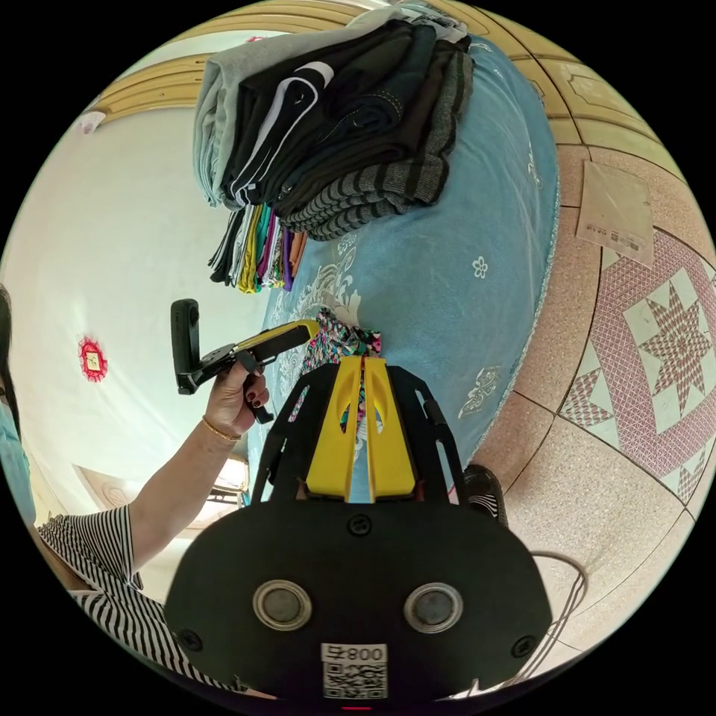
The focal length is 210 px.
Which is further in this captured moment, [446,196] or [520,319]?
[520,319]

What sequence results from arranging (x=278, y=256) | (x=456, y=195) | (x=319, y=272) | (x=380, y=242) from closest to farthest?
(x=456, y=195) → (x=380, y=242) → (x=319, y=272) → (x=278, y=256)

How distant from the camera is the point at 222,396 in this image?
0.754 ft

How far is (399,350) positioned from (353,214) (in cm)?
18.8

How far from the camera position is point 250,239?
51.8 centimetres

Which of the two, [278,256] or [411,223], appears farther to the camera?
[278,256]

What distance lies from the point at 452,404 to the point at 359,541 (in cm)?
27.8

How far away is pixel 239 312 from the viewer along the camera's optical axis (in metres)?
1.112

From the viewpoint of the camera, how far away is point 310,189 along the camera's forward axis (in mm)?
251

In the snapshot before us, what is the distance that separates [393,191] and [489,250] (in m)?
0.131

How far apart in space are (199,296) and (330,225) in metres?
1.062

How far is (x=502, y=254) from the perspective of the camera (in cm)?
20.3

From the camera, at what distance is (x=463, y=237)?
185 millimetres

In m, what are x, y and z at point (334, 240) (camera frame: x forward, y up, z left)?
(0.374, 0.253, 0.050)

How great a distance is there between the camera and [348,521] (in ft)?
0.150

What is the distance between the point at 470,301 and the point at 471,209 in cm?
10.7

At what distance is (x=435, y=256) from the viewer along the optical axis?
0.642 feet

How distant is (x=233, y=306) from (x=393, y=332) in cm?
119.4

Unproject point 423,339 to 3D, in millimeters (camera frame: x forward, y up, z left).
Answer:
(222, 30, -70)

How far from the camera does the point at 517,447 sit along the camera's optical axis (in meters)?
0.562

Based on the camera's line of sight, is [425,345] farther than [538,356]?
No

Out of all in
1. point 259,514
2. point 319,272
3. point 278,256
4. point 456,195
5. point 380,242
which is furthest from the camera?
point 278,256

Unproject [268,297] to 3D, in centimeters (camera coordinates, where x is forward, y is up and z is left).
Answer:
(116.2, 42.3, 54.9)
